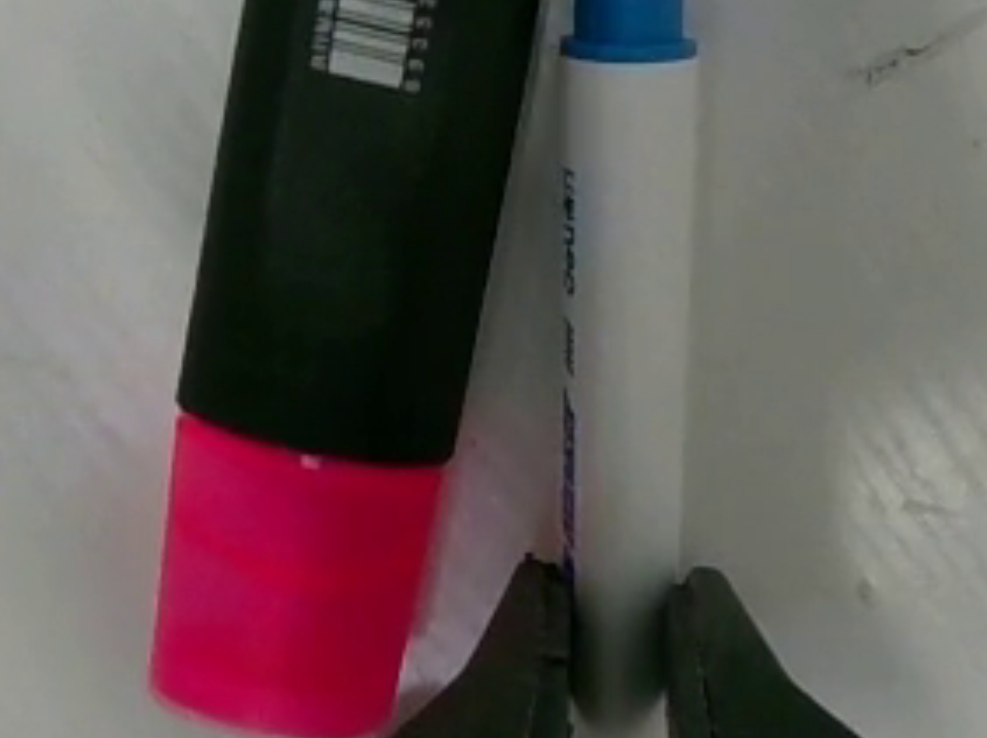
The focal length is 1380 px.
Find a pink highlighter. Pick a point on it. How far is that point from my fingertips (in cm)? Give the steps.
Where the fingertips would meet: at (622, 602), depth ≈ 14.9 cm
Pink highlighter: at (386, 50), depth ≈ 11.9 cm
Forward = object depth − fingertip depth = 11.9 − 14.9 = -3.0 cm
Right of the fingertips ≈ -2.0 cm
Down from the fingertips ≈ -5.2 cm
Total distance = √(forward² + right² + down²) = √((-3.0)² + (-2.0)² + (-5.2)²) = 6.3 cm
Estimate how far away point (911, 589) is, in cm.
15.0
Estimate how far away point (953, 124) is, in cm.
13.4
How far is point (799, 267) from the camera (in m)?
0.138
